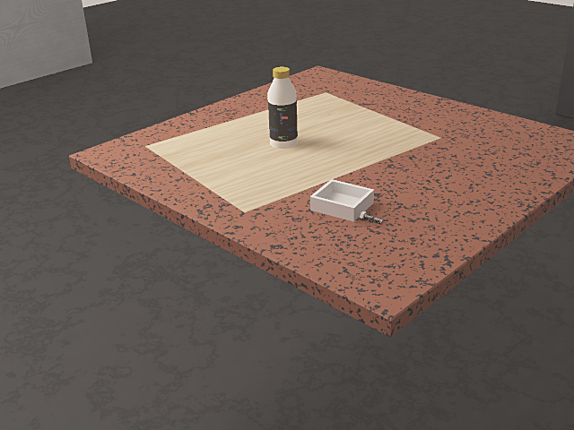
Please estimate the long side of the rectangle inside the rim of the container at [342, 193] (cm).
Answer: 6.8
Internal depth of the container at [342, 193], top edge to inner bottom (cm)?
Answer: 1.9
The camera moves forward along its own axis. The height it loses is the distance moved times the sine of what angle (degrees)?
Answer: 29
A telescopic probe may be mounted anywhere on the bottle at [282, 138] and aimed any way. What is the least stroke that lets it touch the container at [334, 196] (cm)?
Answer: 20.0
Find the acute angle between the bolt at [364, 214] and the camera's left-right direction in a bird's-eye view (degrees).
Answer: 39
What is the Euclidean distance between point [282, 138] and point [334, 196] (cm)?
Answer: 22.9
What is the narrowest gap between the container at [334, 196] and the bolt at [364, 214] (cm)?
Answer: 0.5
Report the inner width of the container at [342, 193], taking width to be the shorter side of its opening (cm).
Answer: 6.0
